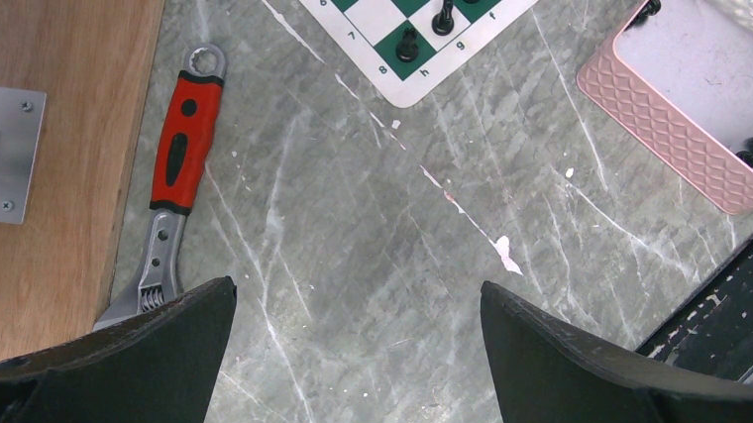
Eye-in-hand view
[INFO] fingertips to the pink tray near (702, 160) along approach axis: 16.4 centimetres
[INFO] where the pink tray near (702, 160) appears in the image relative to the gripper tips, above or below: Above
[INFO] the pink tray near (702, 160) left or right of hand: Right
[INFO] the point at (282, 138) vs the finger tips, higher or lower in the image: Higher
